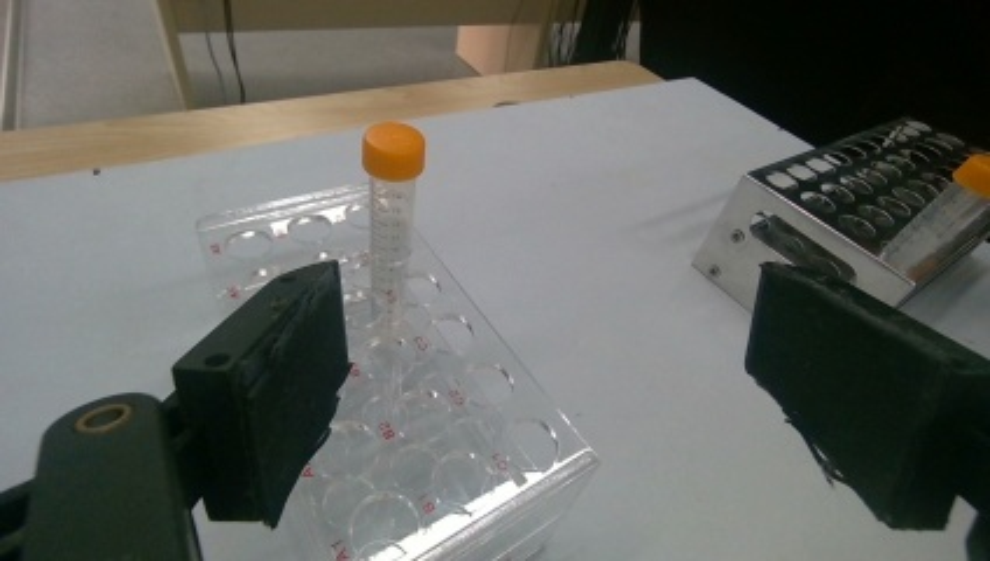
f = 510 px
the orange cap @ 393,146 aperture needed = 2.0 centimetres
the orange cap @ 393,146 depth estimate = 16.5 centimetres
